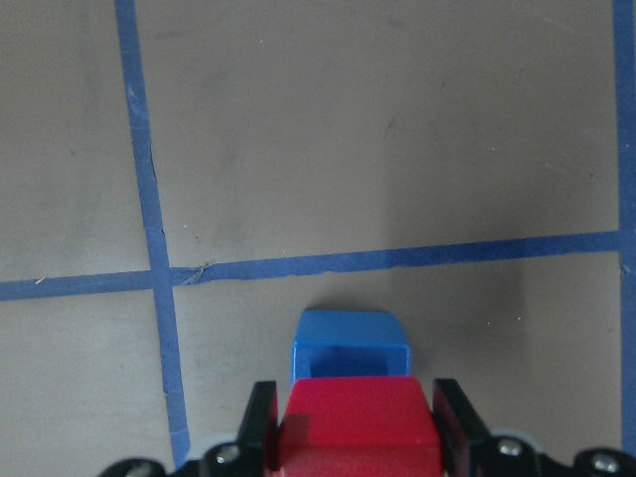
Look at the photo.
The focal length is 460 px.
### Is there a blue block in this image? Reply YES or NO.
YES

### Find the red block and give the pixel.
(357, 424)

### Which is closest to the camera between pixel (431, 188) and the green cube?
I can't see the green cube here.

